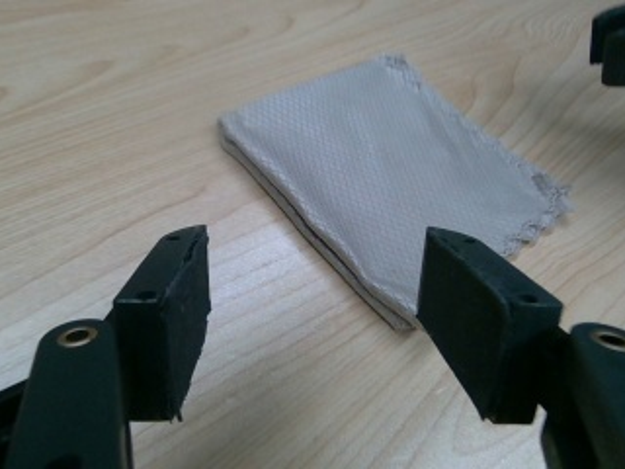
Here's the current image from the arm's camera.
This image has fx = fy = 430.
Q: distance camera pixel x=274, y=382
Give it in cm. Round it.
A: Approx. 13 cm
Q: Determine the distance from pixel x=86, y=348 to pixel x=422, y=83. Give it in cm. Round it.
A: Approx. 24 cm
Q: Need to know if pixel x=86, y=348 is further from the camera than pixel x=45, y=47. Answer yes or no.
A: No
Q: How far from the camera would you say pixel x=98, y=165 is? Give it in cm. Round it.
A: Approx. 17 cm
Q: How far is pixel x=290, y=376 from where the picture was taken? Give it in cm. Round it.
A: Approx. 14 cm
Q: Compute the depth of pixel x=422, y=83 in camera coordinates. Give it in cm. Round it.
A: Approx. 25 cm
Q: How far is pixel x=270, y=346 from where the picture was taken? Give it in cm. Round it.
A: Approx. 14 cm
